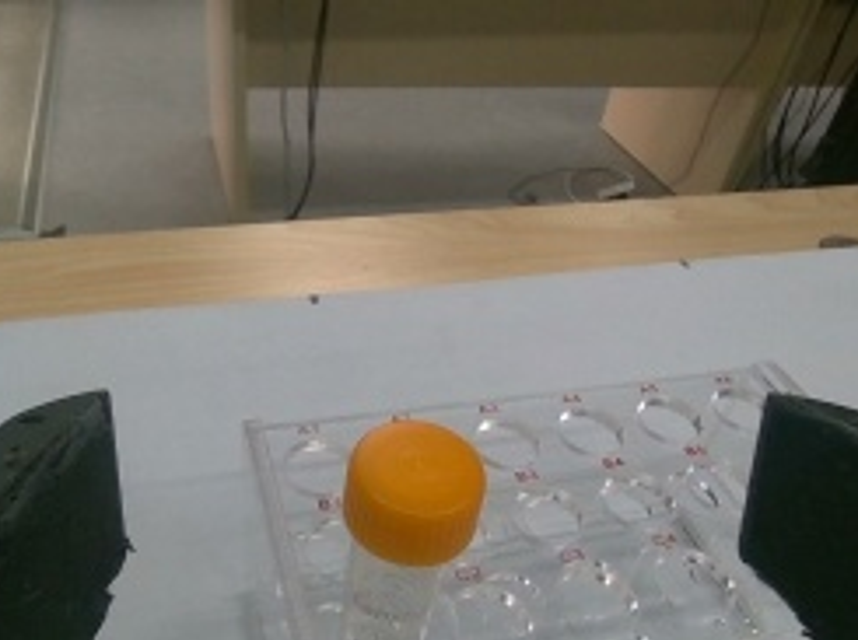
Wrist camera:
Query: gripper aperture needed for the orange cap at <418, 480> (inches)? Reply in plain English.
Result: The orange cap at <418, 480> has a width of 0.8 inches.
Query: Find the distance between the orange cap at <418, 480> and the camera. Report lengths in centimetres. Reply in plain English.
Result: From where the picture was taken, the orange cap at <418, 480> is about 11.1 centimetres away.
